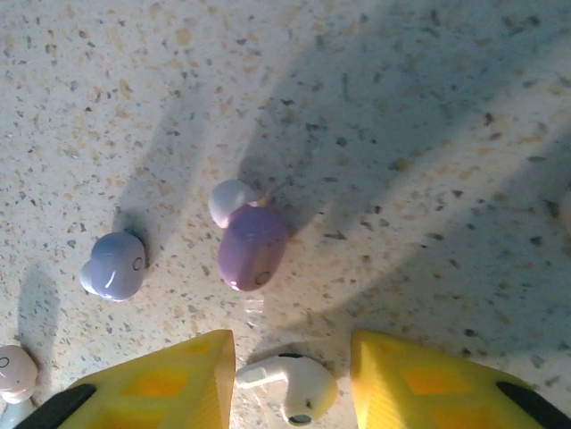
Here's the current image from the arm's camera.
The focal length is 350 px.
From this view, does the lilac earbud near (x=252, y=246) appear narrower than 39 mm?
yes
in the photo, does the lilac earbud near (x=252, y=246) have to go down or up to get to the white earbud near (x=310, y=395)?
down
